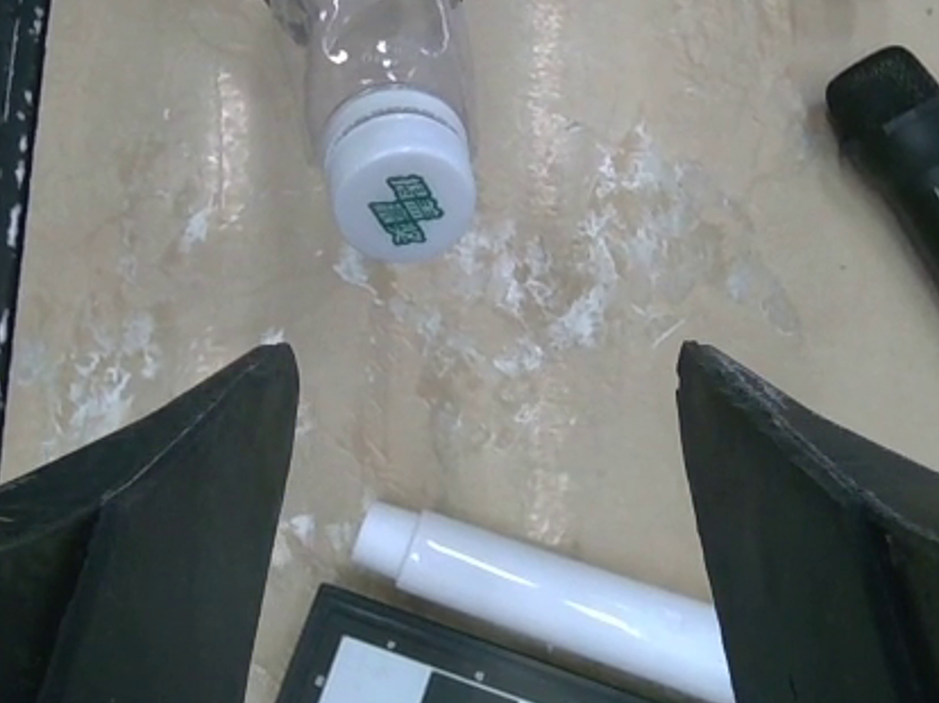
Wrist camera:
[request] Which half of the photo could you skip when looking for the black microphone, left or right?
[reply] left
[request] Knock the black microphone into the white cap at <398, 155>: which way does the white cap at <398, 155> go on camera, right or left?
[reply] left
[request] Which direction, right or left as seen in the image, should the white cap at <398, 155> be nudged to get it closer to the white tube?
[reply] right
[request] Is the white tube more or less of a hazard to an arm working on the left side of the view than to one on the right?
[reply] less
[request] If a gradient fades the image to black at its top edge, which of the white tube or the black microphone would be dimmed more?
[reply] the black microphone
